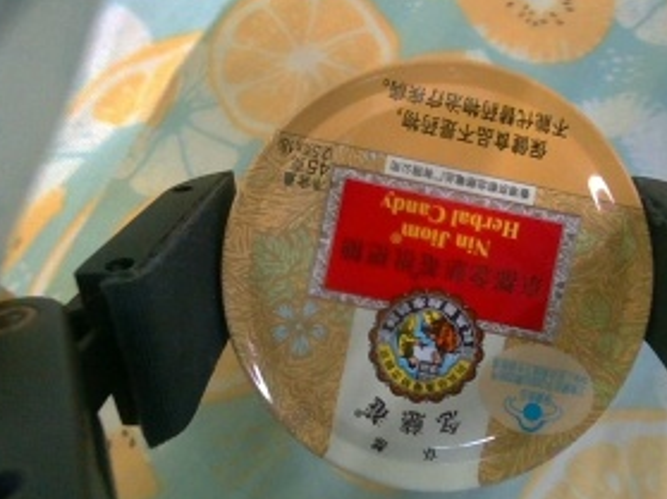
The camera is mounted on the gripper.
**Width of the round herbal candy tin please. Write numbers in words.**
sixty-three millimetres

